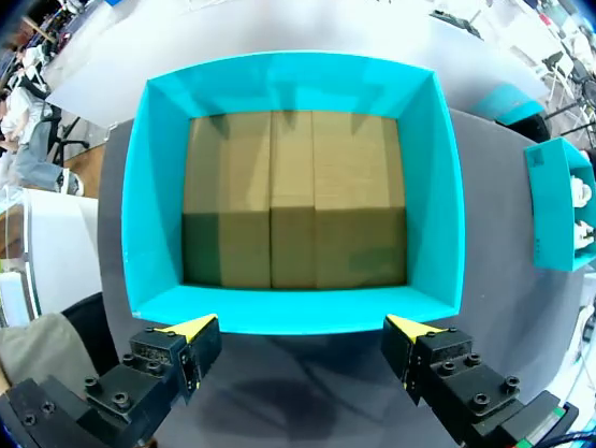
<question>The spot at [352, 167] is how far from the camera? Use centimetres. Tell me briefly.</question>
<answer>33.2 centimeters.</answer>
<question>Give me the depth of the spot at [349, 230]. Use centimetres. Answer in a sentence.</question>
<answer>It's 32.9 centimeters away.</answer>
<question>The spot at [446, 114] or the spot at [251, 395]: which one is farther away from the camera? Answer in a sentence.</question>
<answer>It would be the spot at [251, 395].</answer>
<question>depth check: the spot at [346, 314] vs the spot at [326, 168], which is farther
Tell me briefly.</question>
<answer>Looks like the spot at [326, 168].</answer>
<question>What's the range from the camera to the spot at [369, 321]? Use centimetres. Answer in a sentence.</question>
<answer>The spot at [369, 321] sits about 19.8 centimeters away.</answer>
